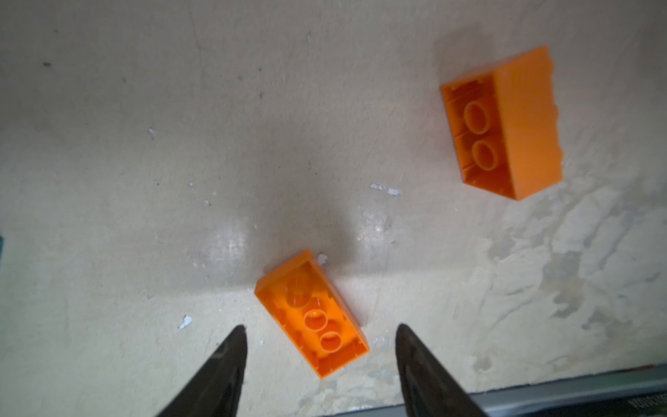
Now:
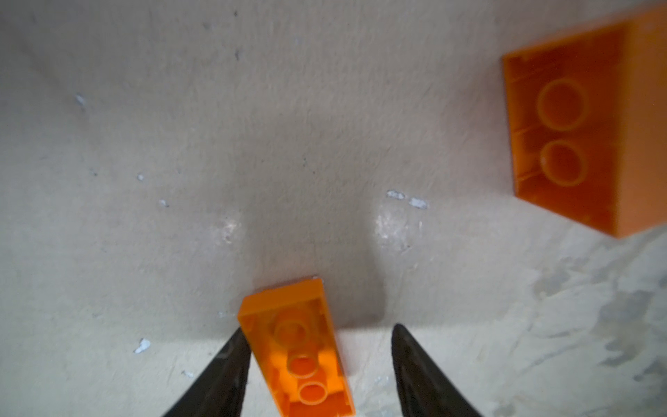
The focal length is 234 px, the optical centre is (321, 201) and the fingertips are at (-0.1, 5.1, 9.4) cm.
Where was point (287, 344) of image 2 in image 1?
[301, 307]
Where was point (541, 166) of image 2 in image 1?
[474, 159]
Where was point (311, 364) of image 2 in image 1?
[323, 319]
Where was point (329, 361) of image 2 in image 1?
[336, 317]
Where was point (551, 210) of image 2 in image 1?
[484, 189]
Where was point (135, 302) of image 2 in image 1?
[181, 284]
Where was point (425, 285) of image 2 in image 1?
[406, 256]
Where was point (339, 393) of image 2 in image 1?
[354, 339]
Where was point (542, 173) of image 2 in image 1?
[476, 164]
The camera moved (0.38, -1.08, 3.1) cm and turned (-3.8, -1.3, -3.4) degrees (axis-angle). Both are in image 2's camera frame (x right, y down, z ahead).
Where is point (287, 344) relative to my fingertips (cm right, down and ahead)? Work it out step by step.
Match in image 1: (301, 307)
Lens distortion: small
Without the rotation = (301, 307) rotated by (3.8, 1.3, 3.4) degrees = (301, 287)
Parallax in y = 287 − 344 = -57 px
Pixels from centre = 287 − 201 = 86 px
Depth = (focal length × move down − pixels from centre × move ahead) / parallax = (234 × (-1.08) − 86 × 3.1) / (-57) = (-252.72 − 266.6) / (-57) = -519.32 / (-57) = 9.1 cm
Right of the camera ≈ -1.3 cm
Down from the camera ≈ 5.2 cm
From the fingertips = (right, down, depth) − fingertips = (-1.3, 5.2, 9.1) − (-0.1, 5.1, 9.4) = (-1.2, 0.1, -0.3) cm
Would the fingertips close on that exact spot? yes
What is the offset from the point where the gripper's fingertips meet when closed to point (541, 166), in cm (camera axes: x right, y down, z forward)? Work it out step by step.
Match in image 1: (474, 159)
Lens distortion: small
Without the rotation = (474, 159) rotated by (3.8, 1.3, 3.4) degrees = (487, 152)
Parallax in x = 487 − 541 = -54 px
Pixels from centre = 487 − 321 = 166 px
Depth = (focal length × move right − pixels from centre × move ahead) / parallax = (234 × 0.38 − 166 × 3.1) / (-54) = (88.92 − 514.6) / (-54) = -425.68 / (-54) = 7.9 cm
Right of the camera = (x − centre x) × depth / focal length = (541 − 321) × 7.9 / 234 = 7.4 cm
Down from the camera = (y − centre y) × depth / focal length = (166 − 201) × 7.9 / 234 = -1.2 cm
From the fingertips = (right, down, depth) − fingertips = (7.4, -1.2, 7.9) − (-0.1, 5.1, 9.4) = (7.5, -6.3, -1.5) cm
Would the fingertips close on that exact spot? no
